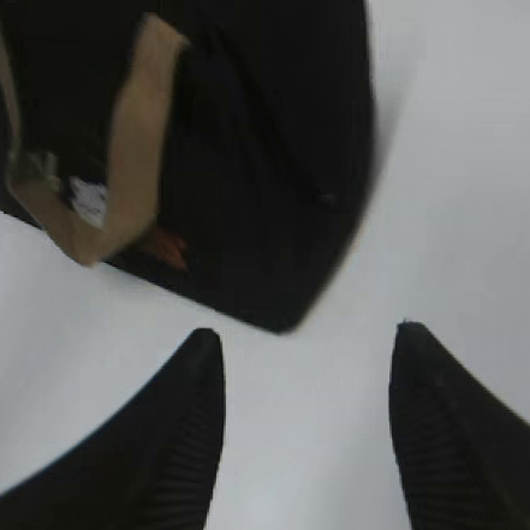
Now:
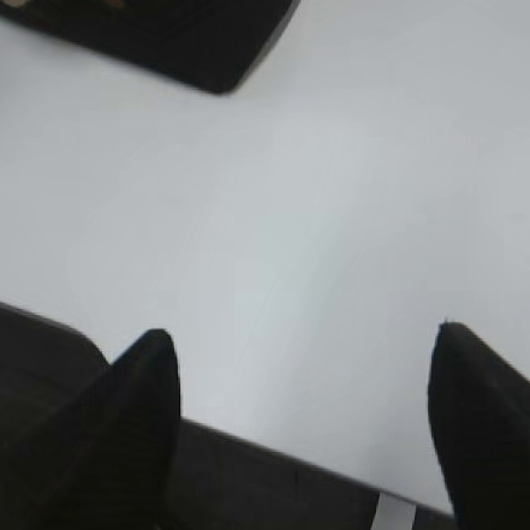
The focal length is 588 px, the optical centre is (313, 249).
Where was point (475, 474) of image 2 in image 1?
on the gripper
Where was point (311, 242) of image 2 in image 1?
[358, 528]
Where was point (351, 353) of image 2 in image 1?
out of view
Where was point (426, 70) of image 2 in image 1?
[493, 310]
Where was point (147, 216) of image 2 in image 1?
hidden
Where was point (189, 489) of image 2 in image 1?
out of view
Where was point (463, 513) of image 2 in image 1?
on the gripper
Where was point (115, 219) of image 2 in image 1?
hidden
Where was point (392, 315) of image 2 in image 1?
out of view
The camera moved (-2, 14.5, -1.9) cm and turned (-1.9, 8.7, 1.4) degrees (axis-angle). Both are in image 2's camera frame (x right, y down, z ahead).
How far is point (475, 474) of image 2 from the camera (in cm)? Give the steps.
Match in image 1: it moves with the camera, so can't triangulate
Depth: about 9.7 cm
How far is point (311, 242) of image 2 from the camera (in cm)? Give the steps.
Match in image 1: (358, 528)
Lens distortion: small
Corrected for the turn = (358, 528) rotated by (1.9, -8.7, -1.4) degrees = (275, 504)
Disparity in y = 504 - 242 = 262 px
Pixels from centre = 504 - 249 = 255 px
Depth = (focal length * move down - pixels from centre * move ahead) / disparity = (588 * 14.5 - 255 * (-1.9)) / 262 = (8526 - (-484.5)) / 262 = 9010.5 / 262 = 34.4 cm
